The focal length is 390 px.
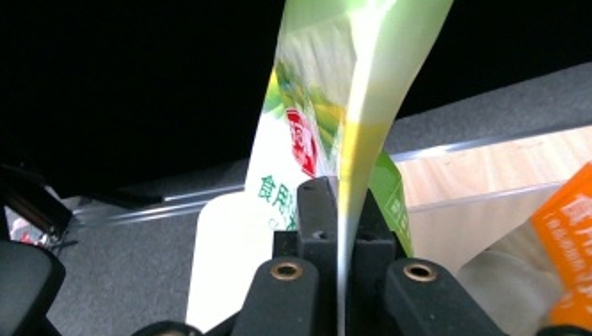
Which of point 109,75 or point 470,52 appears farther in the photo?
point 470,52

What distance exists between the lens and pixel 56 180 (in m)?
1.074

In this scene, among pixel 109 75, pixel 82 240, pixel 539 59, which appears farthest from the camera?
pixel 82 240

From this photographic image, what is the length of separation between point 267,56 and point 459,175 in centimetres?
58.7

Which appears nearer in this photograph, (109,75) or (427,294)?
(427,294)

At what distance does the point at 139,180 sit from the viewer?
42.52 inches

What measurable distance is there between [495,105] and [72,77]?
1.052 m

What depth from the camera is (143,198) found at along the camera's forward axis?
1.280 meters

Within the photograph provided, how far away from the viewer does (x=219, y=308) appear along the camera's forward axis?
0.297 meters

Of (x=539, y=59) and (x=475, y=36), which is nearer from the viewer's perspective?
(x=475, y=36)

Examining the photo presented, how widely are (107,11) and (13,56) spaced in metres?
0.244

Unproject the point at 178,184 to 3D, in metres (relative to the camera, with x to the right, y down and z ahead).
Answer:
(-0.388, 0.054, 1.269)

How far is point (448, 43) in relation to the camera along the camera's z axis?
0.905 m

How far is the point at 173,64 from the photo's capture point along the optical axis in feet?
2.703

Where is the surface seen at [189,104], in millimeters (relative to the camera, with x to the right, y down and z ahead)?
(-249, -149, 902)

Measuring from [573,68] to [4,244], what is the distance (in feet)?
4.270

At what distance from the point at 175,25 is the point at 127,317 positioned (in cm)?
76.0

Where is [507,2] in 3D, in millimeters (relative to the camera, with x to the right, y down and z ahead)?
(454, -355, 843)

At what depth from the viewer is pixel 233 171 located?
1.237 meters

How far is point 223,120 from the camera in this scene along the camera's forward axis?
0.946 metres

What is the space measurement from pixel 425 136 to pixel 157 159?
727 mm

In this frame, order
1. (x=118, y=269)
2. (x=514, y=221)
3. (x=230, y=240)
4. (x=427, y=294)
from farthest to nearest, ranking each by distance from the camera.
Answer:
(x=118, y=269) > (x=230, y=240) > (x=514, y=221) > (x=427, y=294)

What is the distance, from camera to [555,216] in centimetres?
18.0
